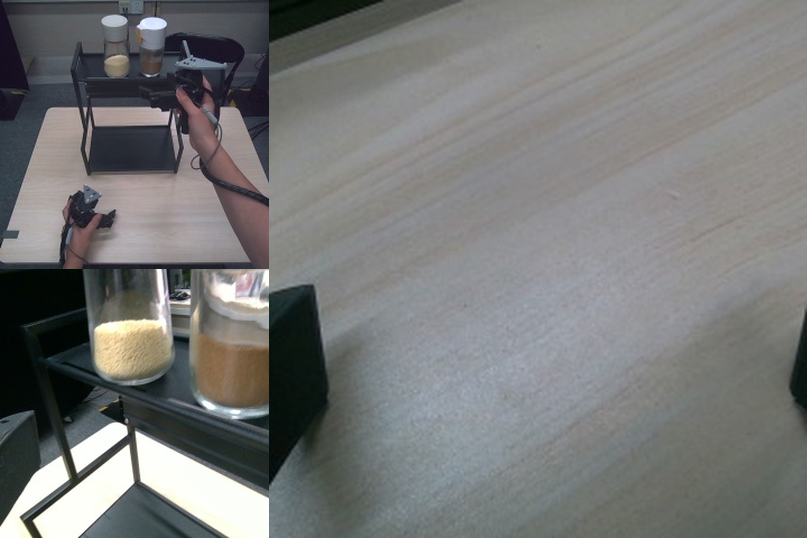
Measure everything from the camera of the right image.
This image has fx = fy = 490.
dist the worktop near [572, 224] to the spot at pixel [301, 43] in centimetres? 14.0
Quick one: the spot at pixel [646, 397] nearer the lens than the worktop near [572, 224]? Answer yes or no. Yes
How far is the spot at pixel [389, 70] away from the spot at pixel [579, 209] in centimetres? 9.7
Can you tell me whether the spot at pixel [579, 209] or the spot at pixel [389, 70] is closer to the camera? spot at pixel [579, 209]
What is the distance between the spot at pixel [646, 397] and the spot at pixel [785, 433], measured point to point in centimetres? 3.5
